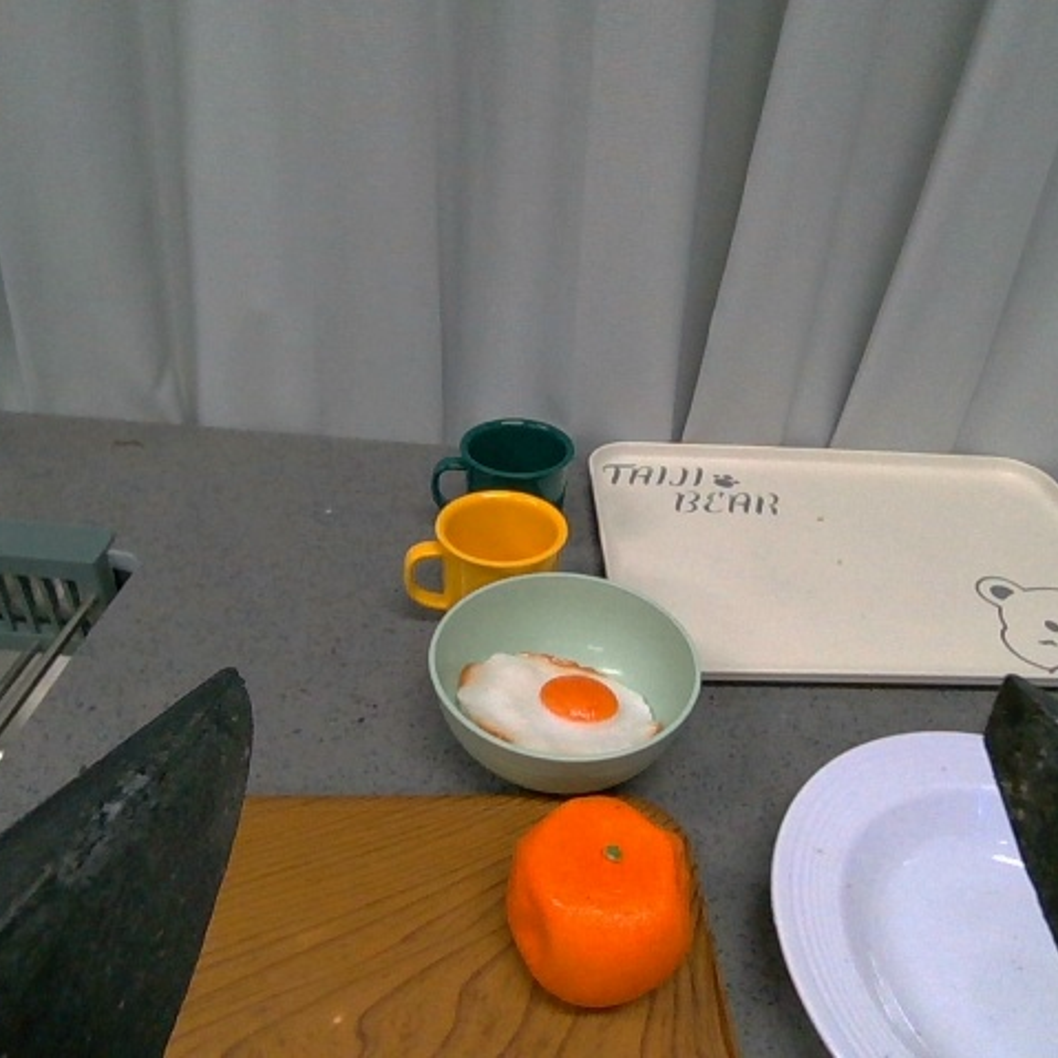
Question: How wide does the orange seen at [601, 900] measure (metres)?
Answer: Close to 0.070 metres.

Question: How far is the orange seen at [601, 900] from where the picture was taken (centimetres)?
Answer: 31.5 centimetres or so.

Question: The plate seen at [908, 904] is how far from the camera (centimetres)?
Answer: Close to 39.0 centimetres.

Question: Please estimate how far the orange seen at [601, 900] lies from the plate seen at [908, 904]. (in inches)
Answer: My estimate is 6.5 inches.

